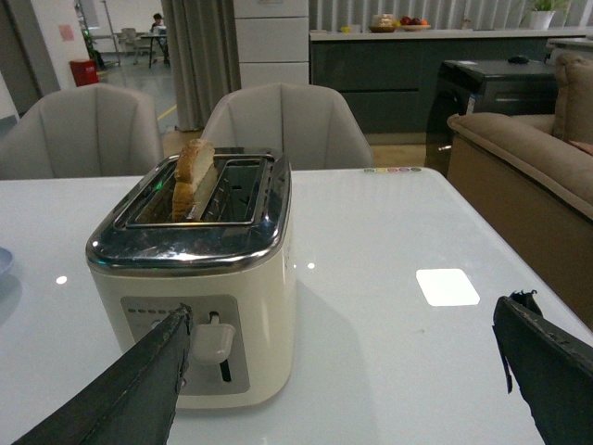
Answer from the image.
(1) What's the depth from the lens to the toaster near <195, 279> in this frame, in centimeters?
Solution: Somewhere near 24.7 cm.
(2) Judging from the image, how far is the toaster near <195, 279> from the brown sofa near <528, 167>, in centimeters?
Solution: Roughly 126.3 cm.
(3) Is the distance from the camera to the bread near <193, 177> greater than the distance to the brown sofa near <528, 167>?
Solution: No
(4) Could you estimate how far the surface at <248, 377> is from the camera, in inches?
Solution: About 11.9 in.
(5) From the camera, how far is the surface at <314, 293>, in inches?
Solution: Around 19.8 in.
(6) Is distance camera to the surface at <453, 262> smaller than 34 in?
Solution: Yes
